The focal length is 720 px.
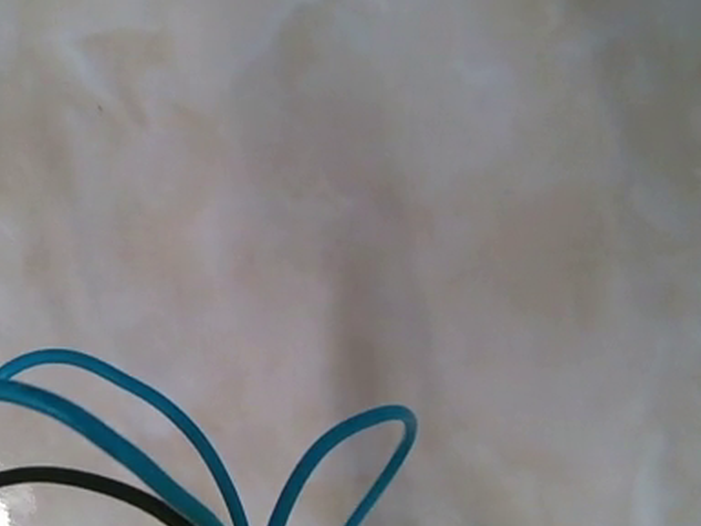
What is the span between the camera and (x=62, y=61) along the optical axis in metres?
0.133

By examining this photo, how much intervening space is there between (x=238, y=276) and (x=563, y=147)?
0.227 ft

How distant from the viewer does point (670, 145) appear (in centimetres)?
15.6

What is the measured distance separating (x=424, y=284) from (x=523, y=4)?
0.183ft

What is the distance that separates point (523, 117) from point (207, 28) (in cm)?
6.3

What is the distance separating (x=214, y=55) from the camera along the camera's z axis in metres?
0.138

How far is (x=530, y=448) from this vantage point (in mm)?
160

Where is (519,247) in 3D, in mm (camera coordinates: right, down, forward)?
(34, -3, 153)

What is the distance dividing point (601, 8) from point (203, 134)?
8.0cm

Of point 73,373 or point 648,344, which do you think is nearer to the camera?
point 73,373

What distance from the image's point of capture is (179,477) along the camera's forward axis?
0.482 ft

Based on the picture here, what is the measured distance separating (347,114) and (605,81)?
5.1 centimetres

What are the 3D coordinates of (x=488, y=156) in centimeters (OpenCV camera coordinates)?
(2.7, -2.1, 15.0)

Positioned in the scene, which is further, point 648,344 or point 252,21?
point 648,344

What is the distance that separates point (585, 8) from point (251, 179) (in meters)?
0.071

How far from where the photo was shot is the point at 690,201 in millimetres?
158

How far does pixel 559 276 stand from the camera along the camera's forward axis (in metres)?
0.156

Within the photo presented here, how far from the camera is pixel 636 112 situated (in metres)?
0.154

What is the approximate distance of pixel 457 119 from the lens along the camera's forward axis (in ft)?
0.484

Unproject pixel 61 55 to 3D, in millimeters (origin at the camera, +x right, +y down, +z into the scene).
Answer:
(-54, -39, 132)
